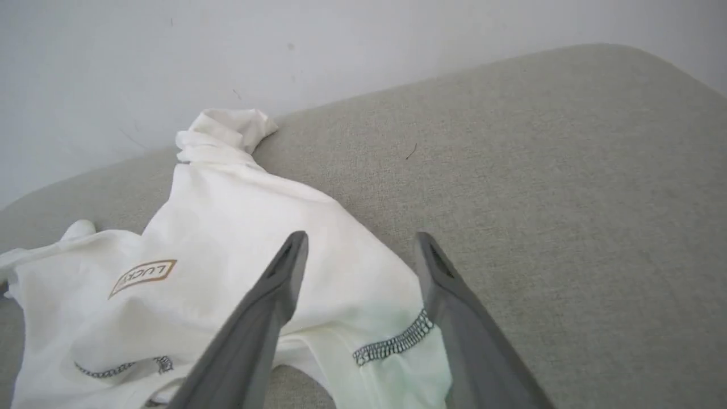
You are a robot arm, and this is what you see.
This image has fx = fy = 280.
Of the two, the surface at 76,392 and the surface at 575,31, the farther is the surface at 575,31.
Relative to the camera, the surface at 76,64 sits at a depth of 0.44 metres.
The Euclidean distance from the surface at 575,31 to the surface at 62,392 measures 0.69 metres.
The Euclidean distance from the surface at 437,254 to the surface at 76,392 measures 0.24 metres.
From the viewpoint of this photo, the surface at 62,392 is 0.16 metres away.
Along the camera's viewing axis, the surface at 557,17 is 0.40 metres out.
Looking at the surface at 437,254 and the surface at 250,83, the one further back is the surface at 250,83.
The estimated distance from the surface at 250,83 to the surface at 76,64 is 0.28 metres.
